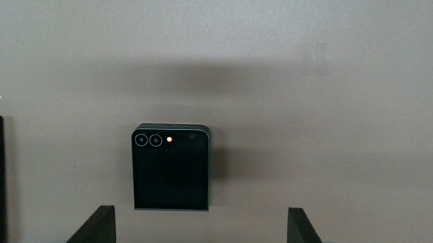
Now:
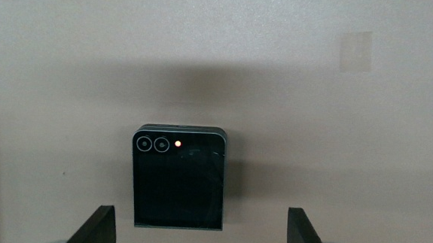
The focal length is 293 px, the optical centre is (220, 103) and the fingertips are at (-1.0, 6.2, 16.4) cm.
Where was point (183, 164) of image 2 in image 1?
[174, 156]
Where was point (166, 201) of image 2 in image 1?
[160, 188]
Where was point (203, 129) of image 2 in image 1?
[190, 127]
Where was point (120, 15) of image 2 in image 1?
[118, 18]
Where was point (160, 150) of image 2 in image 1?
[155, 144]
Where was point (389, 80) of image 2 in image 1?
[344, 83]
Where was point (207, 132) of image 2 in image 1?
[193, 128]
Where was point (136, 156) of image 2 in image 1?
[135, 150]
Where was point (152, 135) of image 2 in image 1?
[148, 132]
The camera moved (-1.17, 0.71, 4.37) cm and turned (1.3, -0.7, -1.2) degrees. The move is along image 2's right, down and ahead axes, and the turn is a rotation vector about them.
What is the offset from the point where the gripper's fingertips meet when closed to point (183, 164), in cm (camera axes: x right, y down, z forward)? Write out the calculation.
Same point in image 1: (174, 156)
Lens distortion: small
Corrected for the turn = (174, 156) rotated by (-1.3, 0.7, 1.2) degrees = (176, 162)
Shift in x = 176 − 183 = -7 px, too small to triangulate
Estimated depth ≈ 22.2 cm
Right of the camera = (x − centre x) × depth ÷ focal length = (183 − 220) × 22.2 ÷ 293 = -2.8 cm
Down from the camera = (y − centre y) × depth ÷ focal length = (164 − 103) × 22.2 ÷ 293 = 4.6 cm
From the fingertips = (right, down, depth) − fingertips = (-2.8, 4.6, 22.2) − (-1.0, 6.2, 16.4) = (-1.8, -1.6, 5.8) cm
Between the fingers? no
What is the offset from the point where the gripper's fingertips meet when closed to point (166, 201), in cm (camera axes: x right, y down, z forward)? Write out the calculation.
Same point in image 1: (160, 188)
Lens distortion: small
Corrected for the turn = (160, 188) rotated by (-1.3, 0.7, 1.2) degrees = (161, 194)
Shift in y = 194 − 201 = -7 px, too small to triangulate
Estimated depth ≈ 22.7 cm
Right of the camera ≈ -4.3 cm
Down from the camera ≈ 7.7 cm
From the fingertips = (right, down, depth) − fingertips = (-4.3, 7.7, 22.7) − (-1.0, 6.2, 16.4) = (-3.3, 1.5, 6.3) cm
Between the fingers? no
